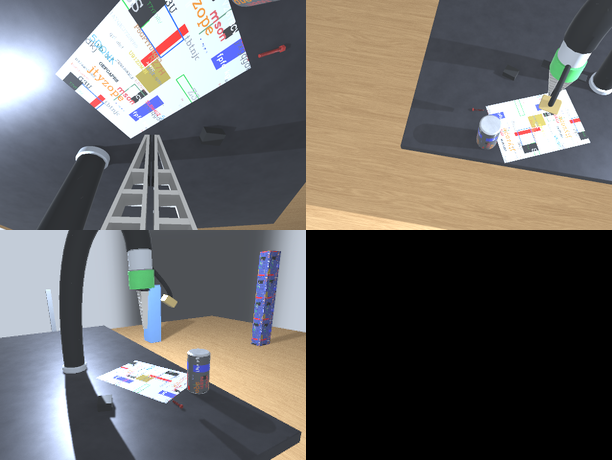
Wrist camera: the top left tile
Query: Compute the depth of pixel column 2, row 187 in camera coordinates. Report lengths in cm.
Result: 49.6 centimetres
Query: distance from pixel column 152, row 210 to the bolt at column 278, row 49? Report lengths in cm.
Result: 69.4 centimetres
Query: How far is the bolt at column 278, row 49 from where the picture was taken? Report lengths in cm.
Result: 21.4 centimetres
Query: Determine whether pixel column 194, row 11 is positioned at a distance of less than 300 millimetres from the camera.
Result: Yes
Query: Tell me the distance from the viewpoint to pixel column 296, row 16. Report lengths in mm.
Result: 195 millimetres
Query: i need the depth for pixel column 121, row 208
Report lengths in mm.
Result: 66 millimetres
